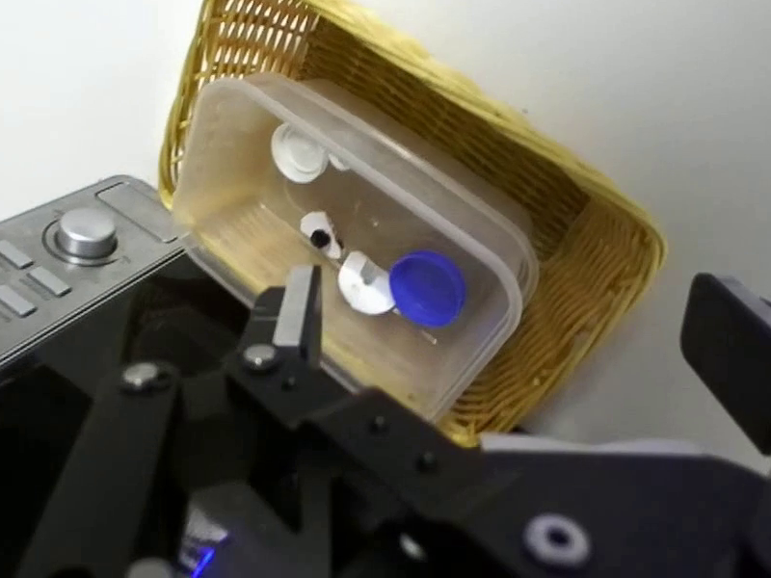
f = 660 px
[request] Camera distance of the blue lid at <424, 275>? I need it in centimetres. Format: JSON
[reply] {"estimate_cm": 33.9}
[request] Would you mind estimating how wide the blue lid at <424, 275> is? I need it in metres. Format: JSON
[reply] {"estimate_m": 0.040}
